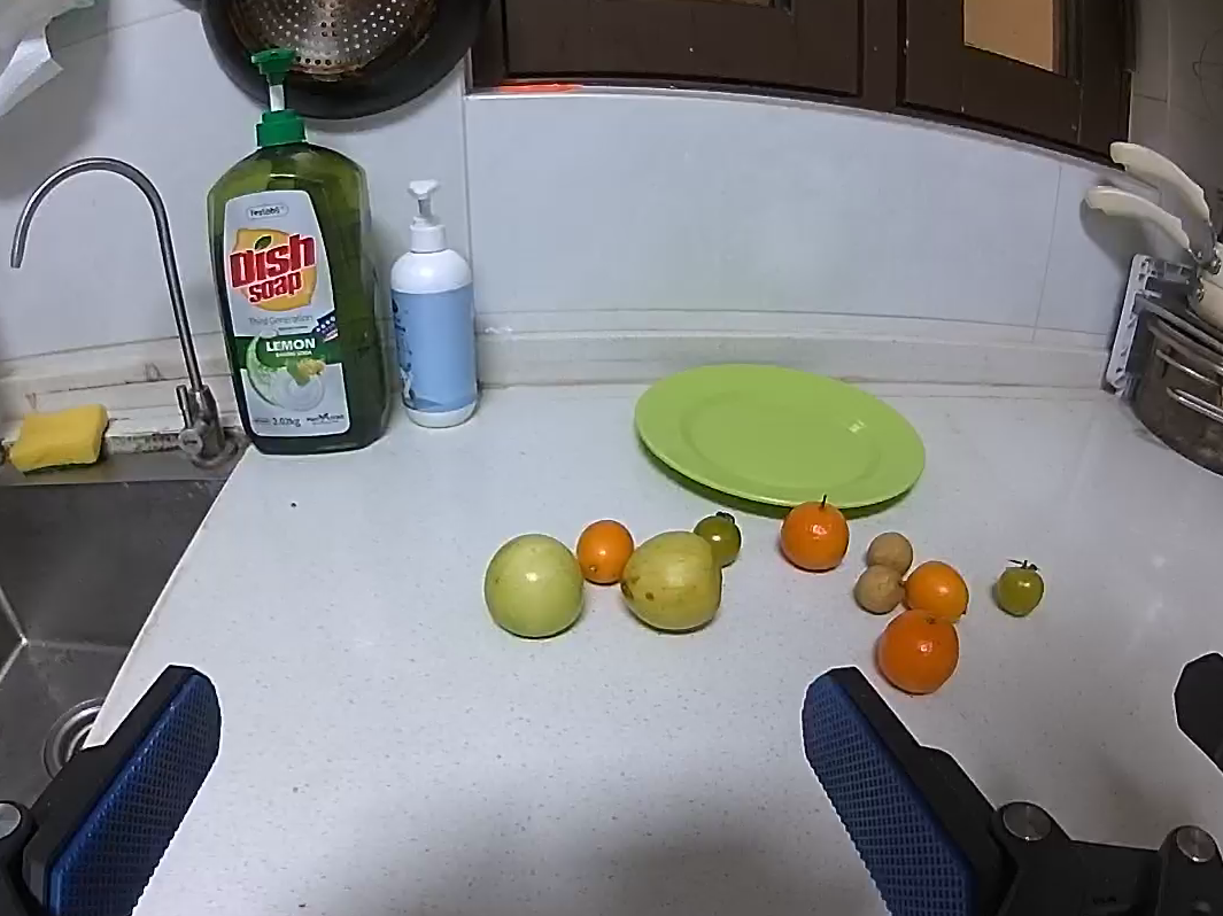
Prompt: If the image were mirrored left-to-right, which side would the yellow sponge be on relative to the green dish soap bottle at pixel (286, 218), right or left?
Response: right

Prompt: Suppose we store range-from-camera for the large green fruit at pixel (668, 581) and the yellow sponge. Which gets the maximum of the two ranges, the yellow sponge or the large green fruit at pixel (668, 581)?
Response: the yellow sponge

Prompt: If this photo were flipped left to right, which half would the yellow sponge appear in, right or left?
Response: right

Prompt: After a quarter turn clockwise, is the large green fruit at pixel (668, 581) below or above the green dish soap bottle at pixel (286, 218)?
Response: below

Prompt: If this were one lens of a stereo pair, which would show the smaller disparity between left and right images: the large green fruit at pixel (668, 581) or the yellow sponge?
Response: the yellow sponge

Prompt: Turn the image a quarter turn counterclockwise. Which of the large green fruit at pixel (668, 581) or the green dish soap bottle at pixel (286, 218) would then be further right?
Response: the large green fruit

